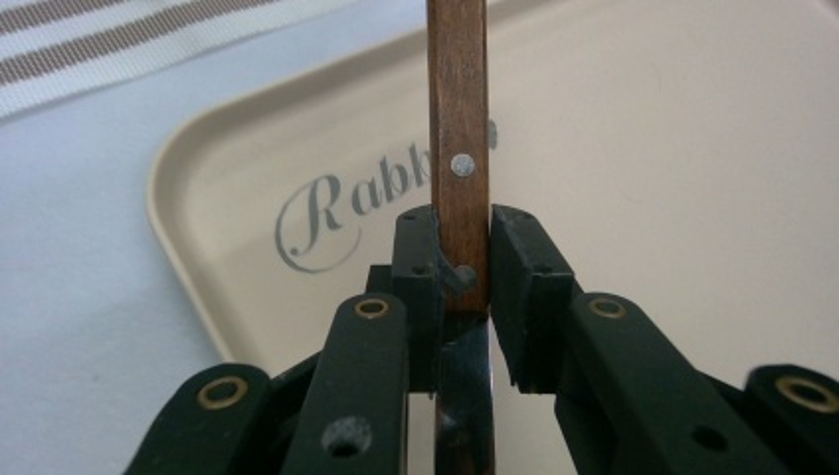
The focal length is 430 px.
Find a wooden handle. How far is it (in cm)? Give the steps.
Location: (456, 54)
Edge pixels: (432, 155), (488, 154)
Size in the image = √((488 - 432)² + (155 - 154)²) = 56 px
Physical size ≈ 1.2 cm
Depth = focal length · physical size / size in the image = 430 · 1.2 / 56 = 9.2 cm
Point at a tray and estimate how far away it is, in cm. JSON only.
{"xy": [665, 99], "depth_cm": 20.4}
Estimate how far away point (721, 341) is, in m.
0.165
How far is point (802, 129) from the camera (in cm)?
21.3
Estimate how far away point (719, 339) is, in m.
0.165
